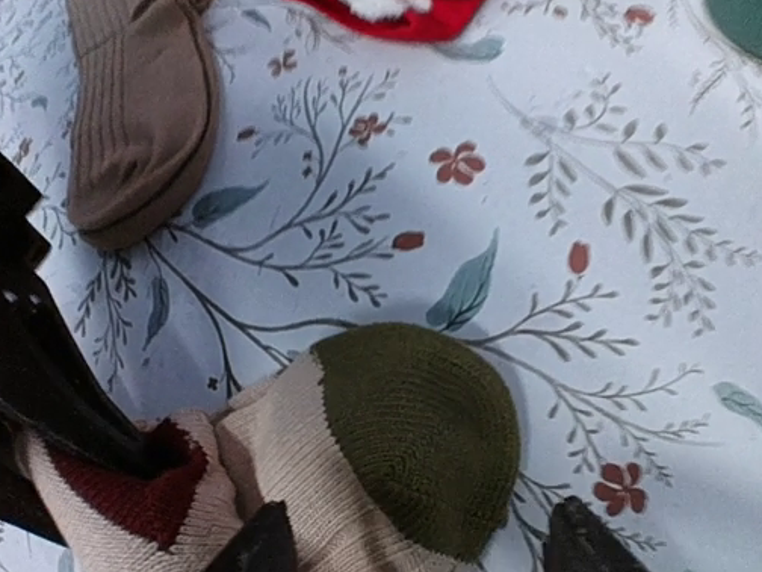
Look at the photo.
Scanning sideways across the image, starting from which edge, left or right, would the brown sock seen at (145, 127) turn up sooner?

left

After spinning the image a half circle, would the brown sock seen at (145, 127) lie right or left of centre?

right

